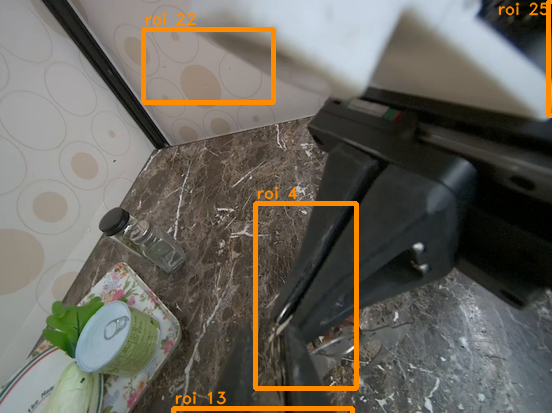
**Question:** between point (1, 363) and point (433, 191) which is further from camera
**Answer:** point (1, 363)

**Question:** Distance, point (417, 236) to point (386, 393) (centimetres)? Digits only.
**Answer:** 22.9

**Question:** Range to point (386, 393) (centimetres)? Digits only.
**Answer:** 22.8

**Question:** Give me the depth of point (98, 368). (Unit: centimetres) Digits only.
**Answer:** 25.4

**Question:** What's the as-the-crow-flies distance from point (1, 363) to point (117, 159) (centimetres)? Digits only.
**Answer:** 42.9

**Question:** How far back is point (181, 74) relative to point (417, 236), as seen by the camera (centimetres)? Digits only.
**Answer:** 48.9

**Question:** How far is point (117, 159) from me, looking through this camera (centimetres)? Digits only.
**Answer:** 59.1

